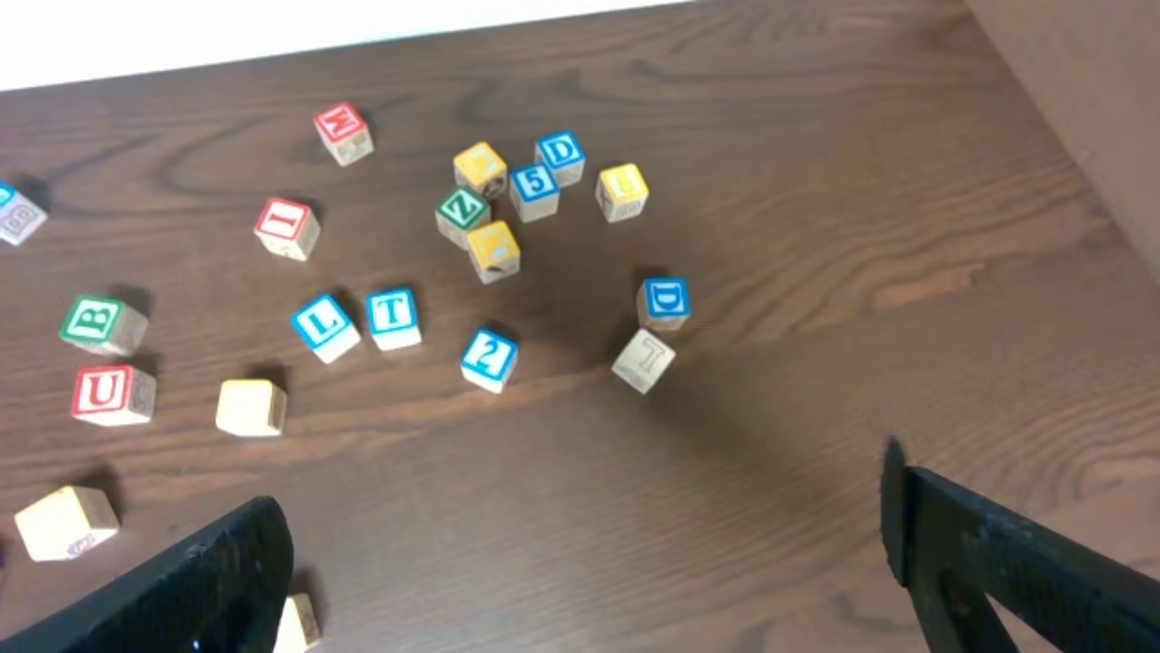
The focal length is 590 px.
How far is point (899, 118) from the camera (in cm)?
56.2
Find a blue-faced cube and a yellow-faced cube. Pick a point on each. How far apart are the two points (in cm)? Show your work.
Blue-faced cube: pixel (323, 325), depth ≈ 38.9 cm
Yellow-faced cube: pixel (251, 401), depth ≈ 36.6 cm
Difference in the image plane ≈ 6.0 cm
Depth difference = 38.9 - 36.6 = 2.3 cm
Straight-line distance = sqrt(difference in the image plane^2 + depth difference^2) = sqrt(6.0^2 + 2.3^2) = 6.4 cm
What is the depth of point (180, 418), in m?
0.39
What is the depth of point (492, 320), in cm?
43.7
